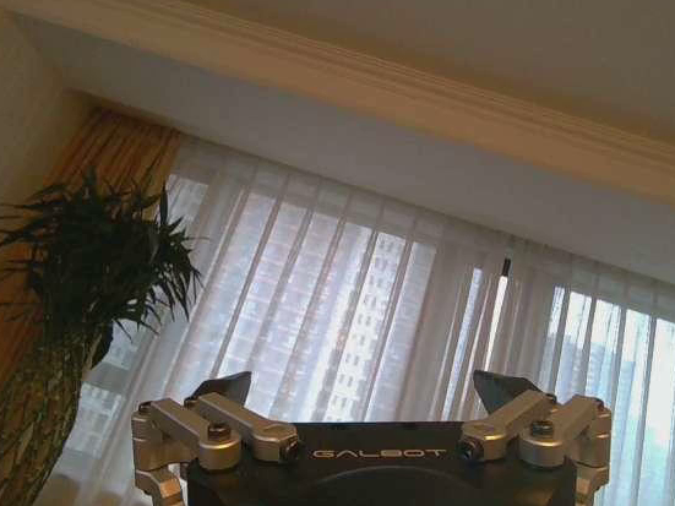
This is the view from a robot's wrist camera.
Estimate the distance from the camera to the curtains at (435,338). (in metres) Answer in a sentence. I'd estimate 2.57 meters.
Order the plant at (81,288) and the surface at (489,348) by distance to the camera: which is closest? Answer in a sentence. The closer one is the plant at (81,288).
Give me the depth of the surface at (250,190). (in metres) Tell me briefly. Roughly 2.77 meters.
